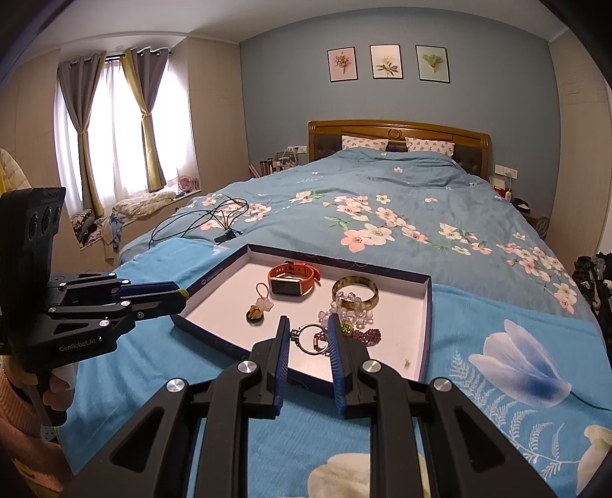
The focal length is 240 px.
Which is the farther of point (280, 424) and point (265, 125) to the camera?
point (265, 125)

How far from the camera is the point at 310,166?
164.8 centimetres

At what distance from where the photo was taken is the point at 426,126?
160.8 centimetres

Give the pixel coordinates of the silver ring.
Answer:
[310,337]

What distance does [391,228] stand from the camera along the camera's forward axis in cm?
62.7

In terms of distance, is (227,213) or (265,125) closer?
(227,213)

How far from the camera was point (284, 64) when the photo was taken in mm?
1904

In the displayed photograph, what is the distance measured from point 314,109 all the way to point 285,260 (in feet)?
7.760

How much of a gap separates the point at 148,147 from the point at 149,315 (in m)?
2.620

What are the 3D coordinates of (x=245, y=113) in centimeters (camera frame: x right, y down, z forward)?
(-77.6, -191.8, 245.3)

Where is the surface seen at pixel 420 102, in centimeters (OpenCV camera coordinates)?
(102.3, -146.9, 156.7)

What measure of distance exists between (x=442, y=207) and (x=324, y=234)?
65.6cm

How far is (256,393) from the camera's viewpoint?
6.7cm

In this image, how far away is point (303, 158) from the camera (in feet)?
7.907

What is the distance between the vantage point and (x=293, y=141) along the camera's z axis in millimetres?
2386

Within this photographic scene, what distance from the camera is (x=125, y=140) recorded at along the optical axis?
5.241 ft

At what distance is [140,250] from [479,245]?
4.153 ft

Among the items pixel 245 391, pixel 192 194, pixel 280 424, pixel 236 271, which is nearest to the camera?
pixel 245 391
